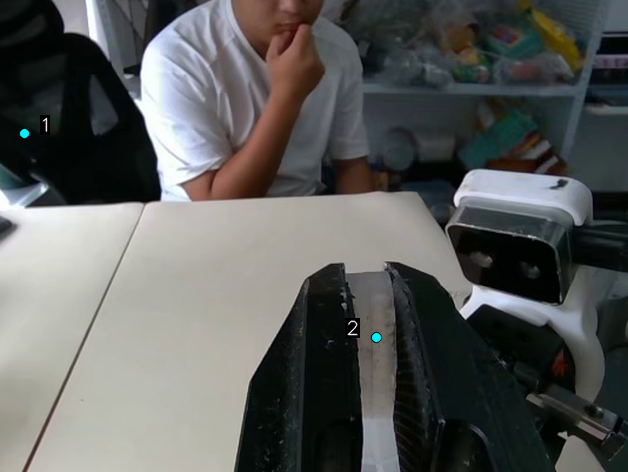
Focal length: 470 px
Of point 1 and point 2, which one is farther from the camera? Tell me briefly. Probably point 1.
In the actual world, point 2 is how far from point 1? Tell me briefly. 127.1 cm
